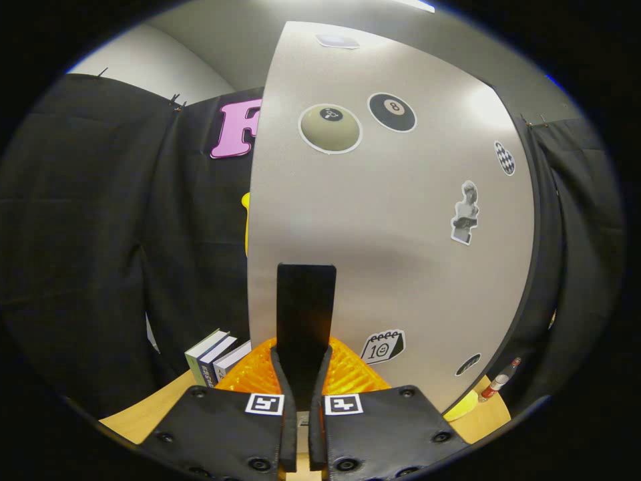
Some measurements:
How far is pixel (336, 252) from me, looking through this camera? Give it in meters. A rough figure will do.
0.16 m
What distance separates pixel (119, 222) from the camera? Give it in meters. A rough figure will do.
0.62 m
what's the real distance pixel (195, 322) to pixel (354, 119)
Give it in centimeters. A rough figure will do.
94 cm
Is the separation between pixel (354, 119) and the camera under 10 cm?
No
